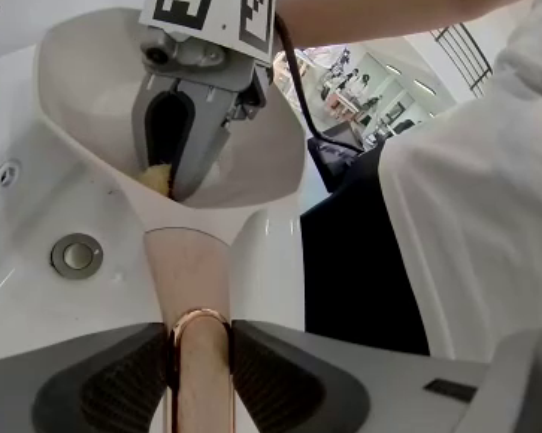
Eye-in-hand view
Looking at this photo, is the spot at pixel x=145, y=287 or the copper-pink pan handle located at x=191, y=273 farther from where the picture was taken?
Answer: For the spot at pixel x=145, y=287 versus the copper-pink pan handle located at x=191, y=273, the deeper object is the spot at pixel x=145, y=287.
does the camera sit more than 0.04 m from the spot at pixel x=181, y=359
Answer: yes
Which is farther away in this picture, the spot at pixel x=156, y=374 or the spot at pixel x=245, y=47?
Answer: Looking at the spot at pixel x=156, y=374 and the spot at pixel x=245, y=47, the one further back is the spot at pixel x=245, y=47.
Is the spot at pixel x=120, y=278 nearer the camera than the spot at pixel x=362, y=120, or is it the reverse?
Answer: For the spot at pixel x=120, y=278 versus the spot at pixel x=362, y=120, closer to the camera is the spot at pixel x=120, y=278.
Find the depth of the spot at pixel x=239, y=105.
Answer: The depth of the spot at pixel x=239, y=105 is 0.17 m.
